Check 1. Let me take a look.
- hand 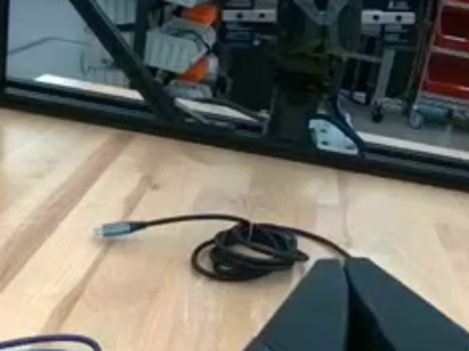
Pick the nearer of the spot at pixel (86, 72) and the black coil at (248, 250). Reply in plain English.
The black coil at (248, 250) sits closer.
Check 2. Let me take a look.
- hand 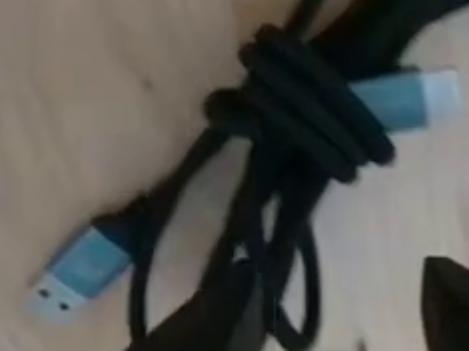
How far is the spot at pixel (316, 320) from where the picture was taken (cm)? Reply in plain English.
Roughly 15.3cm from the viewpoint.
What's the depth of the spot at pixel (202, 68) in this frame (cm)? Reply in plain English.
About 14.3cm from the camera.
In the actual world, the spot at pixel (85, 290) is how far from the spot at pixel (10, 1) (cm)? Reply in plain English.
Best guess: 7.0cm.
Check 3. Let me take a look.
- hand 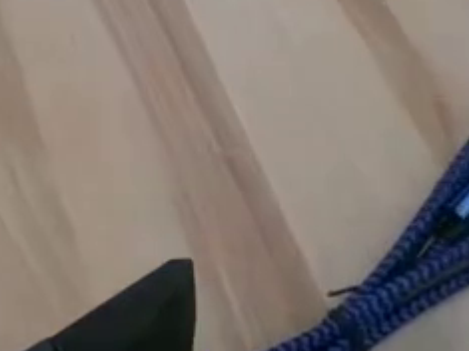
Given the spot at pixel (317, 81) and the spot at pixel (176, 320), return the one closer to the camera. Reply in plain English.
I'd say the spot at pixel (176, 320).
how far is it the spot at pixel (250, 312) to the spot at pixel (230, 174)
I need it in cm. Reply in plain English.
I get 3.4cm.
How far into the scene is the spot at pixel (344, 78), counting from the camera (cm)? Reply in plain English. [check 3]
Close to 16.2cm.
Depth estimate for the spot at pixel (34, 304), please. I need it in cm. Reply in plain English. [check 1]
Around 40.6cm.
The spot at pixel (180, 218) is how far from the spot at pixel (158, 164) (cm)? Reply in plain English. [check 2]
About 1.5cm, straight-line.
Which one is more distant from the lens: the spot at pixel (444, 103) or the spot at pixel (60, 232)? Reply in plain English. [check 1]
My answer is the spot at pixel (444, 103).
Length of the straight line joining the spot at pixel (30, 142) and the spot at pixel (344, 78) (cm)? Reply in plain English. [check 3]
Around 8.2cm.
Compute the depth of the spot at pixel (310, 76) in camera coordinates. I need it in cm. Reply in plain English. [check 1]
72.1cm.
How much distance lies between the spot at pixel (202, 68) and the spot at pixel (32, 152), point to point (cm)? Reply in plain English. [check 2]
It comes to 4.3cm.
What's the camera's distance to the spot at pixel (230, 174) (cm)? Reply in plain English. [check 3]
Roughly 15.8cm.
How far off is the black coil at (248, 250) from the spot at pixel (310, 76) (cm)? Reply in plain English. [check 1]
Around 28.5cm.
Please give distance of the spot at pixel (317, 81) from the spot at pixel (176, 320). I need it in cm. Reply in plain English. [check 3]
Around 9.0cm, point to point.
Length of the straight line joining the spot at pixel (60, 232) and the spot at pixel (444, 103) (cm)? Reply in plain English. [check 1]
Looks like 366.6cm.
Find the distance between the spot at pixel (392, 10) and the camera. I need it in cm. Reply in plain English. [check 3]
The spot at pixel (392, 10) sits about 16.8cm away.
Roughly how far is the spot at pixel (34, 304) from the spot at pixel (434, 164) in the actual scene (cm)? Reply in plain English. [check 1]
52.5cm
